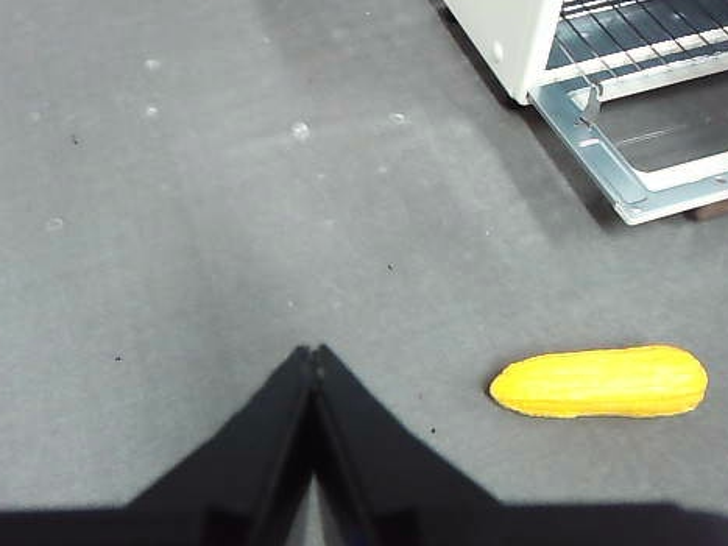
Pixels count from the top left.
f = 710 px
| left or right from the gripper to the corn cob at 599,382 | Right |
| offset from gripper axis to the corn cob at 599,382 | Right 7.2 in, then down 7.1 in |
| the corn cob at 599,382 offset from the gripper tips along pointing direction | 11.1 in |
